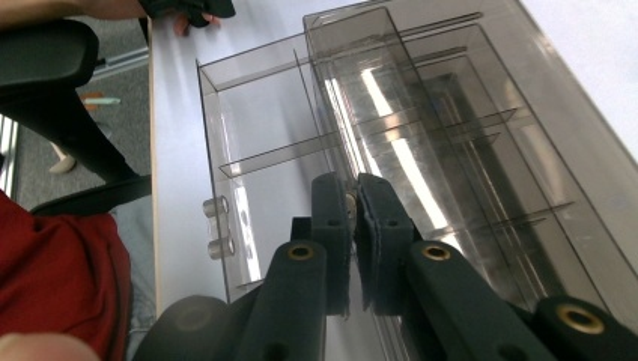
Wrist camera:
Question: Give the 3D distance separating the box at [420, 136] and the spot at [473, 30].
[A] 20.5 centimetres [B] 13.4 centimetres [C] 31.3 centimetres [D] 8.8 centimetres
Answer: [B] 13.4 centimetres

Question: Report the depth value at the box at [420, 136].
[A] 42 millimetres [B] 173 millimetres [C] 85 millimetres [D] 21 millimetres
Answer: [B] 173 millimetres

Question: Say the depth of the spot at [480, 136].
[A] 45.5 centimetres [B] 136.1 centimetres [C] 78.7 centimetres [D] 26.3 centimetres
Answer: [D] 26.3 centimetres

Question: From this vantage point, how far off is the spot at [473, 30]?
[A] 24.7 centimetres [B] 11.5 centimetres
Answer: [A] 24.7 centimetres

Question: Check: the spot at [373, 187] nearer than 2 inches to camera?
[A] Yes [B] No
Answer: [B] No

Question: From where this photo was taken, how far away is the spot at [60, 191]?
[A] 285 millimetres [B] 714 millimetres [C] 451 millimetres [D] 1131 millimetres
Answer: [D] 1131 millimetres

